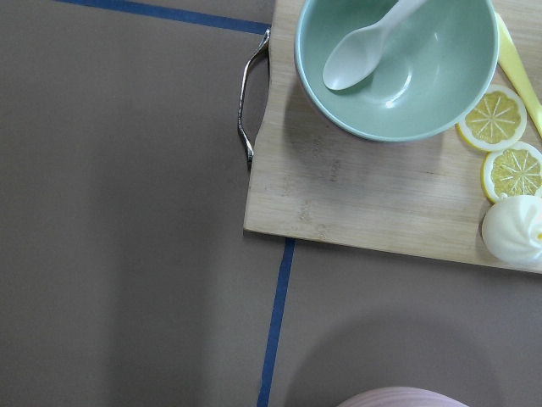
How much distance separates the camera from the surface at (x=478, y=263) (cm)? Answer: approximately 34.6 centimeters
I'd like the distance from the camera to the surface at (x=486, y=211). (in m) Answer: approximately 0.343 meters
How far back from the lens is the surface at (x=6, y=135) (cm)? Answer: approximately 34.7 centimeters
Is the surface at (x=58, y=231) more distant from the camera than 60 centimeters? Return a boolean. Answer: false
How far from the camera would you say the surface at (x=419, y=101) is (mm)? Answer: approximately 305 millimeters
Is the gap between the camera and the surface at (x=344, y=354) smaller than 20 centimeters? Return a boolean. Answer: false
